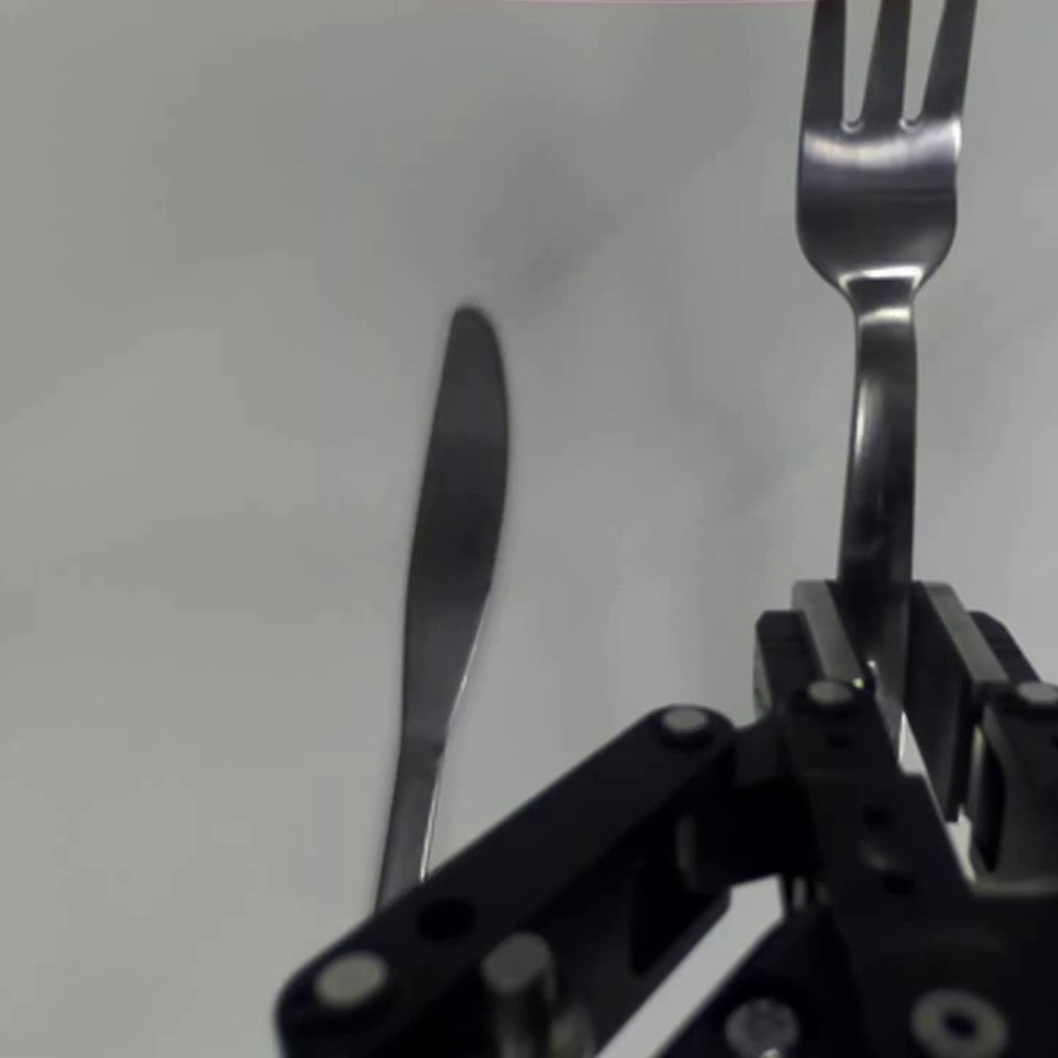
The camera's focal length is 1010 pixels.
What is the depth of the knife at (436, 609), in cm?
20.7
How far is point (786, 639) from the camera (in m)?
0.148
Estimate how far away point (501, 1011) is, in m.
0.082
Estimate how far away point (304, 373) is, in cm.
20.2
